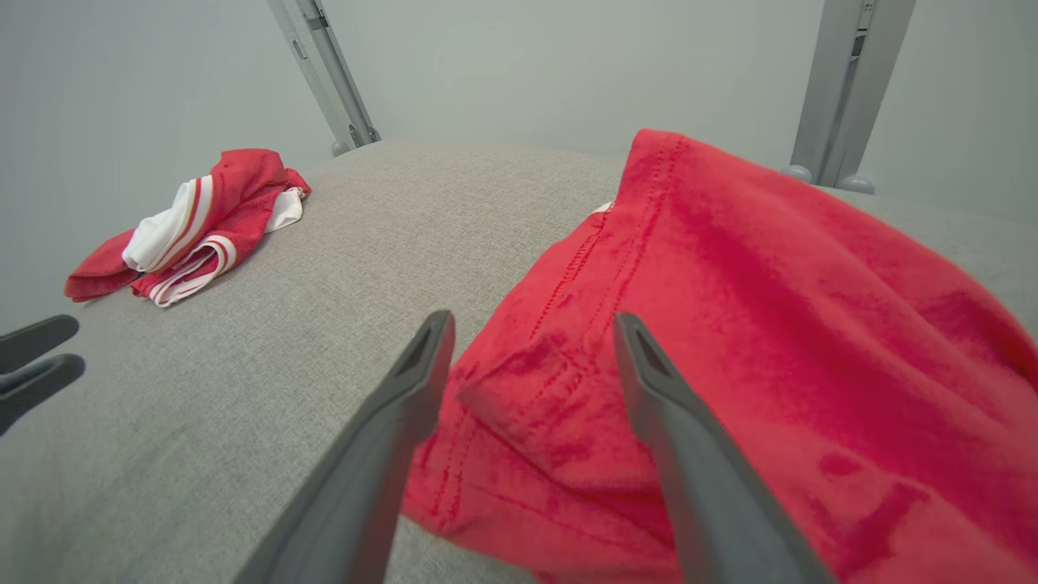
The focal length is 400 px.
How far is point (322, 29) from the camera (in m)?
0.91
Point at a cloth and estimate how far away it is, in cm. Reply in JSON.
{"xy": [236, 203], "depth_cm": 33.9}
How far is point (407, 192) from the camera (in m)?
0.36
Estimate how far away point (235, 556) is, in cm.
15.3
